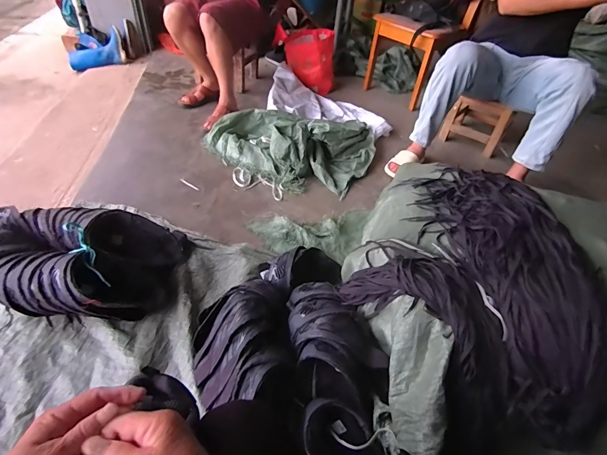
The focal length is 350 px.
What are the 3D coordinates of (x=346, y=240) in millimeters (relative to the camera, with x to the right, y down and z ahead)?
(160, 48, 1300)

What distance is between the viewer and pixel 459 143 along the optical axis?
1.964m

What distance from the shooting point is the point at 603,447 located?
69.7 cm

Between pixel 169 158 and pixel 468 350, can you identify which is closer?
pixel 468 350

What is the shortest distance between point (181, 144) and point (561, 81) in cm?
158.4

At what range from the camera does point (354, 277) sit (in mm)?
888

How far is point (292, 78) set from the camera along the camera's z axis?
2.039 m

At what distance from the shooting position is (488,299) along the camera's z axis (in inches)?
29.69

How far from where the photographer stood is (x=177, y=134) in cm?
174.9

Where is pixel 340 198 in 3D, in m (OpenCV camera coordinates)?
(0.158, -0.123, 1.488)

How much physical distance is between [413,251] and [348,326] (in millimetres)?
240

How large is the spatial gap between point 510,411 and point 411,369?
194 millimetres

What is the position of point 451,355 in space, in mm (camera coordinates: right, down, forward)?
(286, 247, 680)

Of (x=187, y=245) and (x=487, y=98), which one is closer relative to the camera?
(x=187, y=245)

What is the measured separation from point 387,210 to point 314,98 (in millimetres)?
1304

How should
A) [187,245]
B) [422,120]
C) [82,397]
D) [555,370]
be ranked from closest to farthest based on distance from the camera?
[82,397] → [555,370] → [187,245] → [422,120]

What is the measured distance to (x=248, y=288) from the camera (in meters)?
0.931

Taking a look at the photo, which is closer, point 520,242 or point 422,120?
point 520,242

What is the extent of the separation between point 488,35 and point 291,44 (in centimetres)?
117.5

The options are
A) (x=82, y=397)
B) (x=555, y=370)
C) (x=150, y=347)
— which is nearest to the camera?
(x=82, y=397)

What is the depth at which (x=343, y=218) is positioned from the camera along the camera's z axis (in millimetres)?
1387

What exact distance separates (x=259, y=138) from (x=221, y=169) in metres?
0.293

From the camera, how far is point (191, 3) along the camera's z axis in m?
1.740
